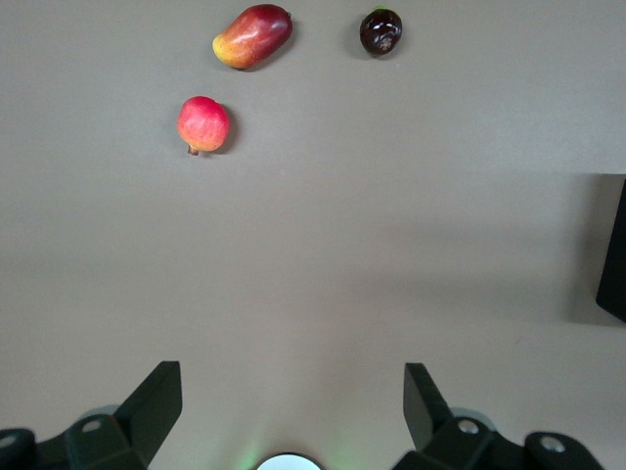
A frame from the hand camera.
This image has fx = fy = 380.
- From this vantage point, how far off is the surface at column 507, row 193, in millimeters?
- About 615 mm from the camera.
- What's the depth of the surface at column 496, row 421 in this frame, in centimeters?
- 68.9 cm from the camera.
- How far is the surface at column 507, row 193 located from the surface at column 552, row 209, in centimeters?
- They're about 7.9 cm apart.
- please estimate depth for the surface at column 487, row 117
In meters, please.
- 0.595 m.
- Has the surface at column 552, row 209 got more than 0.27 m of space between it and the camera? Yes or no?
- yes
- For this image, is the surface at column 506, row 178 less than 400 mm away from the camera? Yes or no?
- no
